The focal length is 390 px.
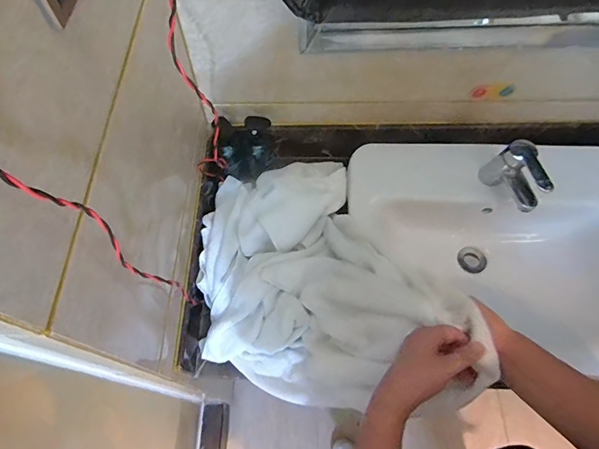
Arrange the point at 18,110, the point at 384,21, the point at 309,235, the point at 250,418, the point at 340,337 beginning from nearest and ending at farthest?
the point at 18,110
the point at 340,337
the point at 384,21
the point at 309,235
the point at 250,418

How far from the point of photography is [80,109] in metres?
0.36

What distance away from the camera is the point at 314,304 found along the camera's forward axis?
2.218ft

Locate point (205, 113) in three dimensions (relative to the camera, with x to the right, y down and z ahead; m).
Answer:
(-0.200, -0.234, 0.821)

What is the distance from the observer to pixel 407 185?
2.731 ft

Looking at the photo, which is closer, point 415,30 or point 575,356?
point 415,30

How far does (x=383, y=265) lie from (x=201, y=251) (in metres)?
0.34

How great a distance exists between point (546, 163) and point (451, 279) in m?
0.30

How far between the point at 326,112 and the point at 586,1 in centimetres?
44.4

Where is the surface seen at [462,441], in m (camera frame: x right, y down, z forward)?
(0.517, 0.692, 1.308)

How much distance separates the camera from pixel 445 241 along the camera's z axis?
870 millimetres

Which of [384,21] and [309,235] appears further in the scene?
[309,235]

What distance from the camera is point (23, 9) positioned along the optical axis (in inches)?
10.81

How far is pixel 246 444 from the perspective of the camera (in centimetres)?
121.5

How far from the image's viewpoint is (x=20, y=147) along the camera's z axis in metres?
0.27

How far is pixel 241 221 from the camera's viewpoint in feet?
2.47

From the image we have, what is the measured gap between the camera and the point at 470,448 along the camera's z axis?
129.5 cm

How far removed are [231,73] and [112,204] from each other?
441 mm

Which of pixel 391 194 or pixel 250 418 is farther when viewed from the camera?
pixel 250 418

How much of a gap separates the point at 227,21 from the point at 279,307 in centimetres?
49.4

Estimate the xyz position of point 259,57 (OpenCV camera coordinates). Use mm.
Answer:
(-76, -315, 738)

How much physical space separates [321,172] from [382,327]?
0.44 meters

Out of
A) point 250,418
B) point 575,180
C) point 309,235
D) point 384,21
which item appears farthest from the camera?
point 250,418
